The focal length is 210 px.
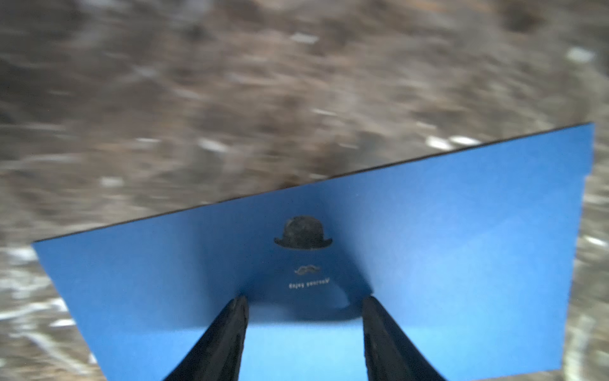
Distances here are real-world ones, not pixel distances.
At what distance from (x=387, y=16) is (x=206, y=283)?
0.113 meters

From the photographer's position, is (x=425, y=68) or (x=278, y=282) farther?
(x=278, y=282)

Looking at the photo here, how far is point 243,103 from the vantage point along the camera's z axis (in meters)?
0.073

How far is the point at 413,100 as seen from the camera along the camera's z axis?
7.3cm

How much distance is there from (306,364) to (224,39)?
13.2cm

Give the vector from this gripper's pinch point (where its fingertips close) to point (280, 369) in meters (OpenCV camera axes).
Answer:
(-0.009, 0.034, 0.009)

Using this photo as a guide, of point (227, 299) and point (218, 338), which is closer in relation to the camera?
point (218, 338)

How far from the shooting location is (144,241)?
0.281 ft

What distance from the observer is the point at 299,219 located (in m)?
0.083

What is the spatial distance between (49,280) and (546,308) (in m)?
0.217

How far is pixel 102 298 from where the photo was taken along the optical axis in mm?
93

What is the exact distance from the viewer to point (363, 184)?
80mm

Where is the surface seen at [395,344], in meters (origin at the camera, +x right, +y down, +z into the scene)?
(0.030, 0.046, 0.066)

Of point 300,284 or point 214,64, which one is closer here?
point 214,64

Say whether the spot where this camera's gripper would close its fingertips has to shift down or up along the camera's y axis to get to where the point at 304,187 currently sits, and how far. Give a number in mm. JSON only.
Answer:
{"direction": "up", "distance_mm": 50}

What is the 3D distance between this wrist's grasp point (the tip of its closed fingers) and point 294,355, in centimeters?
2.6

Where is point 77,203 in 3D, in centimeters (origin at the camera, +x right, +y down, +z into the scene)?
(-8.5, 0.7, 8.2)

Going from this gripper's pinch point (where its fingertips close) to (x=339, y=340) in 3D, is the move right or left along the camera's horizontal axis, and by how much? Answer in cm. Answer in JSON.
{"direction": "right", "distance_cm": 1.9}

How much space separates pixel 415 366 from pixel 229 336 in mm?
59

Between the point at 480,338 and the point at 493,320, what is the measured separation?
0.42 inches

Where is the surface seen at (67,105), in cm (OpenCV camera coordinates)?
(-7.9, -2.5, 7.2)

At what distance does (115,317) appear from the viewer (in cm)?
9.6

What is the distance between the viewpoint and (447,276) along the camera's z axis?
3.55 inches

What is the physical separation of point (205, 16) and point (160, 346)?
0.425 ft

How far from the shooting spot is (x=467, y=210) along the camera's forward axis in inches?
3.25
